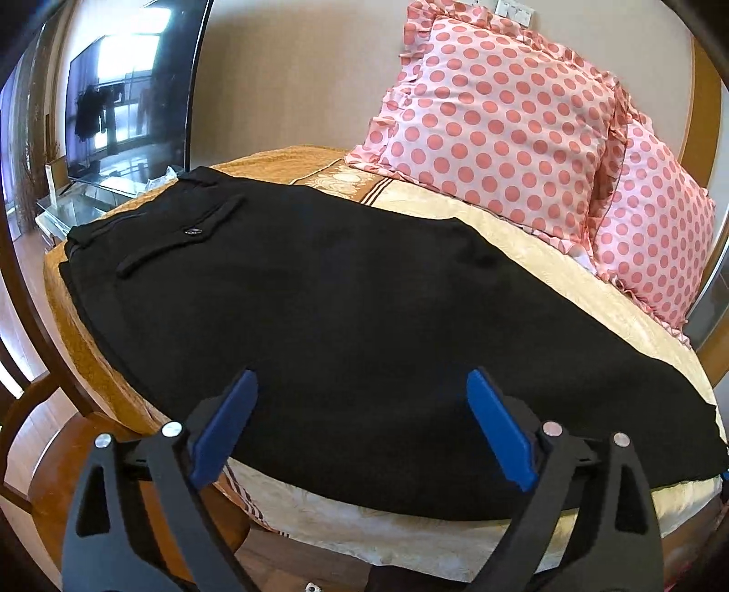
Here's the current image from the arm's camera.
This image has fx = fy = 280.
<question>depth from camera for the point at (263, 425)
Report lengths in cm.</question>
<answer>I'd say 9.8 cm.</answer>
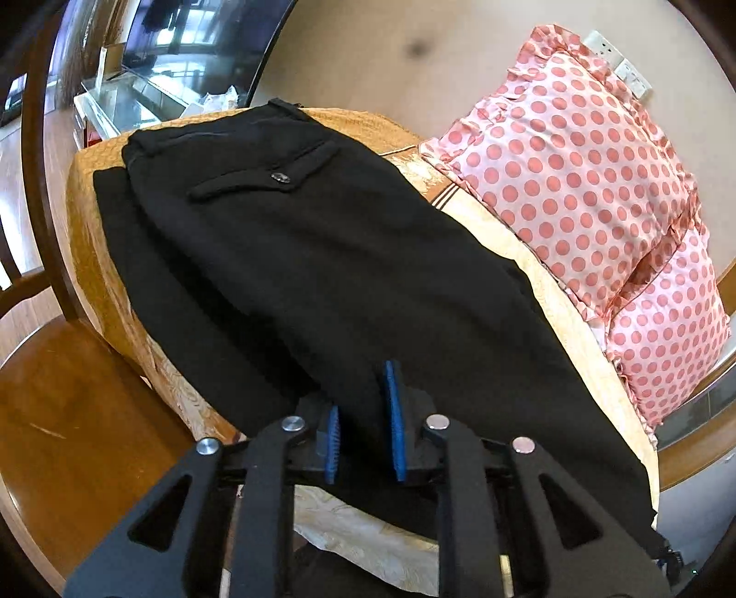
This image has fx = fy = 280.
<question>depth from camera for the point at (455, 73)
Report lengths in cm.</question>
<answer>I'd say 42.7 cm.</answer>
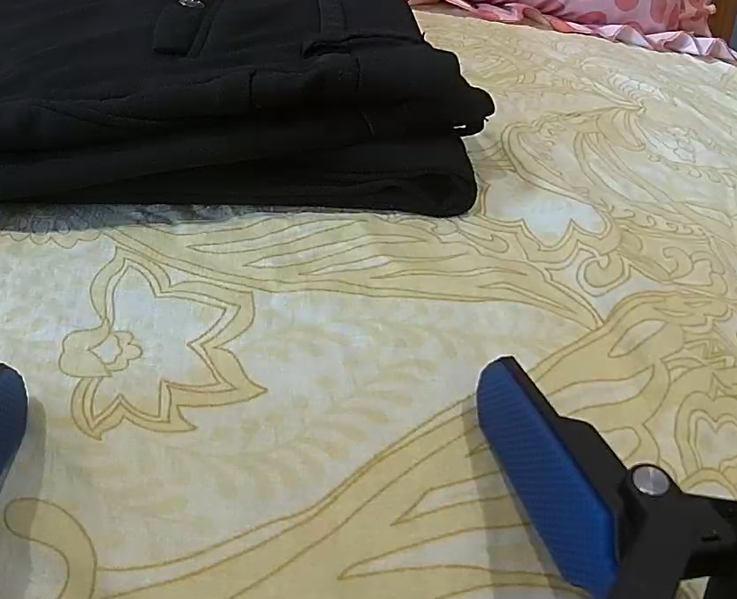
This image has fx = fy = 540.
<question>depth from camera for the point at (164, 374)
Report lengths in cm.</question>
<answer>I'd say 11.8 cm.</answer>
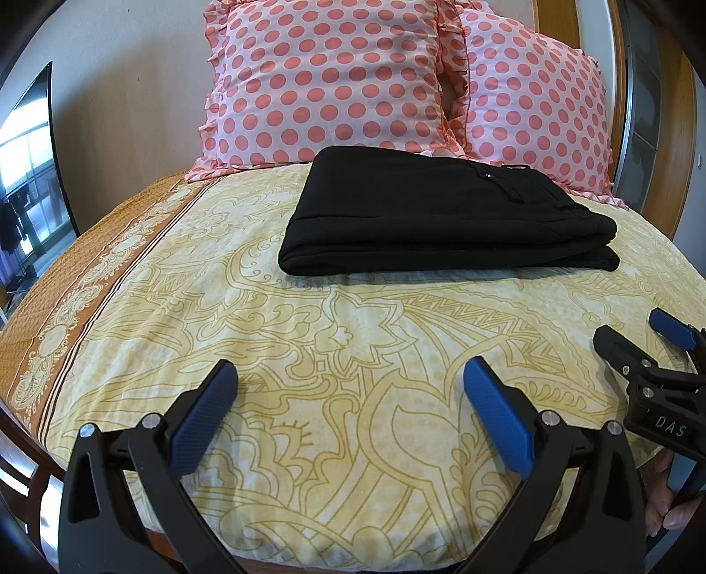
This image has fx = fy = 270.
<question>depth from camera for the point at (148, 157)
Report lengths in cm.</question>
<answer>I'd say 47.8 cm.</answer>
